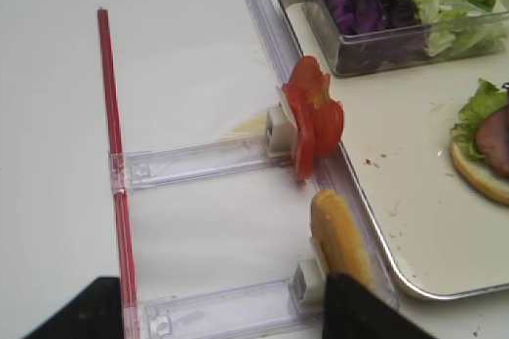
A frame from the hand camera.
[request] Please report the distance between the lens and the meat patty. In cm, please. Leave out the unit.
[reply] 37.7
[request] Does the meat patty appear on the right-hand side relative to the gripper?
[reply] yes
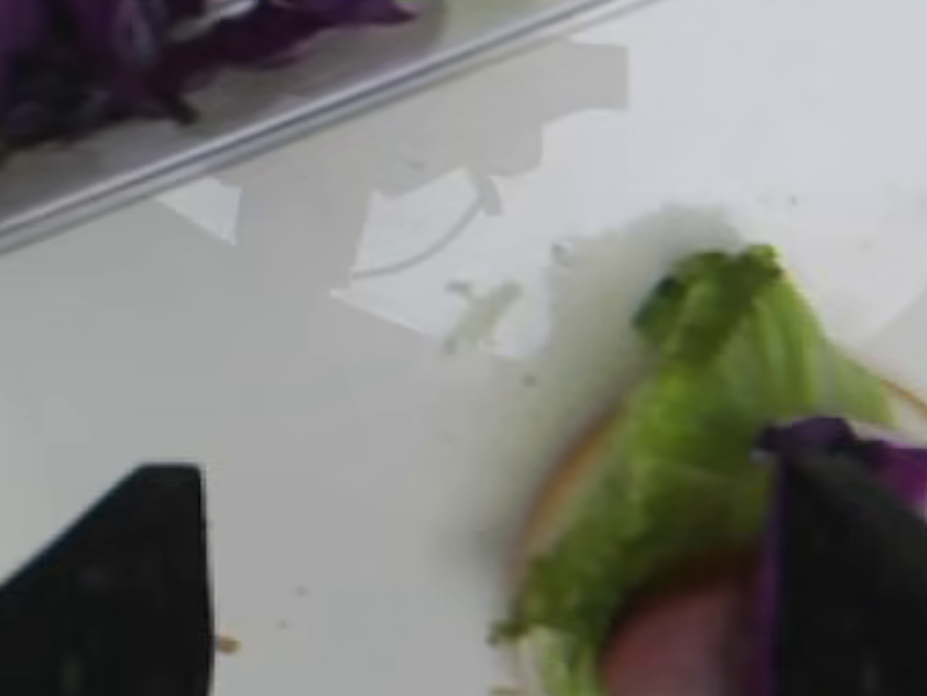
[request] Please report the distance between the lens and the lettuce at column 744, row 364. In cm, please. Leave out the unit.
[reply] 21.4
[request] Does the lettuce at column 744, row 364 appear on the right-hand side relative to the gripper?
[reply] yes
